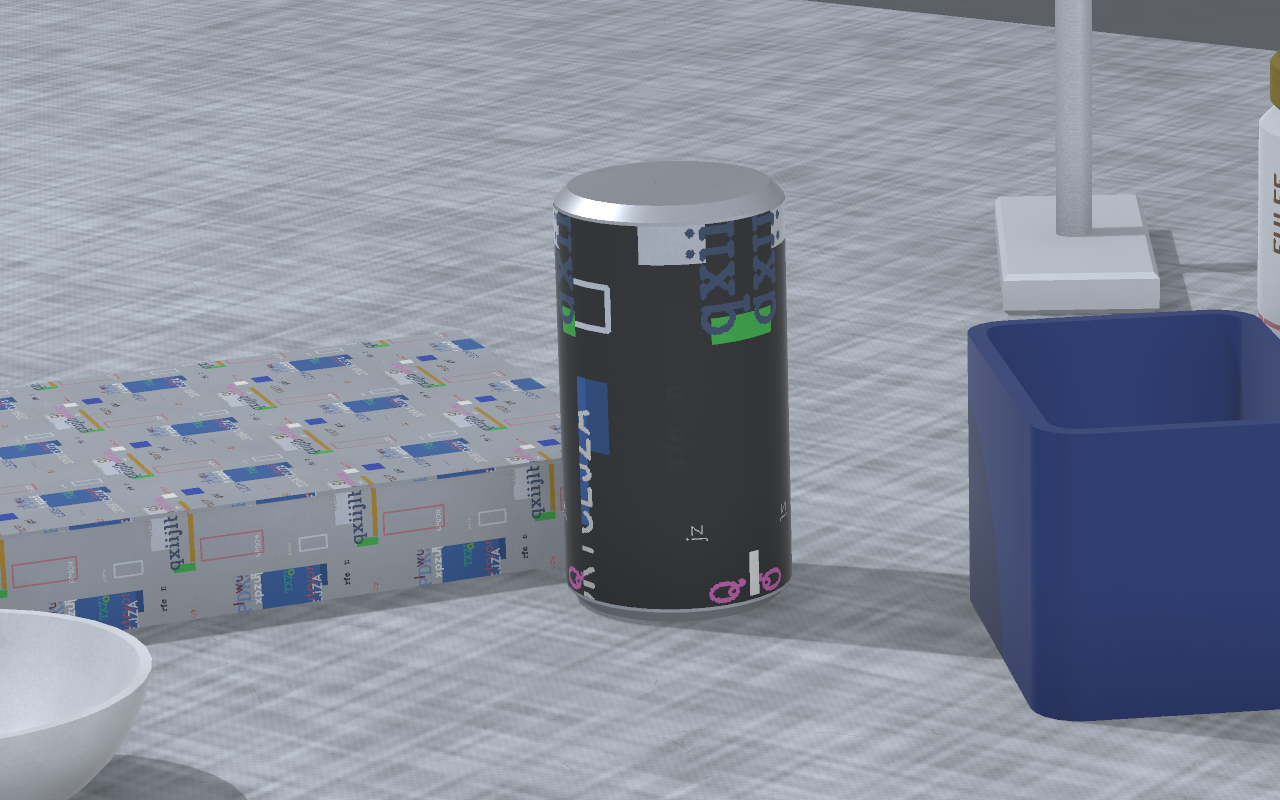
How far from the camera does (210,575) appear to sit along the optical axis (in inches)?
50.98

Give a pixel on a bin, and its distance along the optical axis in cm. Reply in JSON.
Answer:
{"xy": [1128, 514], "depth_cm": 117.6}

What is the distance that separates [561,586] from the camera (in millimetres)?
1316

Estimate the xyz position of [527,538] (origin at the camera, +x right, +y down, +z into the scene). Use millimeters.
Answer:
(-33, 41, 1330)

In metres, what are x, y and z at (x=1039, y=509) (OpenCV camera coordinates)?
(0.105, 0.029, 1.181)

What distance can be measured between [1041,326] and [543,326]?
1.190 feet

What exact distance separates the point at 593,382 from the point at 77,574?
0.16 meters

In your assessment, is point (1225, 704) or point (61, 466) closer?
point (1225, 704)

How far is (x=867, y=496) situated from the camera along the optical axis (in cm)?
139.6

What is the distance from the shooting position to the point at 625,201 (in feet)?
4.12

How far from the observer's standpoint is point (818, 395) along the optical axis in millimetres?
1511

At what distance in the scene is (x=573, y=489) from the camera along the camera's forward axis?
128.6 centimetres

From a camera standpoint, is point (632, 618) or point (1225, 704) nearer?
point (1225, 704)

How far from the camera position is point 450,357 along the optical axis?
1.45 m

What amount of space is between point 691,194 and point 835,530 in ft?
0.48

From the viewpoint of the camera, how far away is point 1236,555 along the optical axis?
1182mm

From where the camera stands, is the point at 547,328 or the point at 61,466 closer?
the point at 61,466

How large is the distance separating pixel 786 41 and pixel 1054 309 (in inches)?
21.15
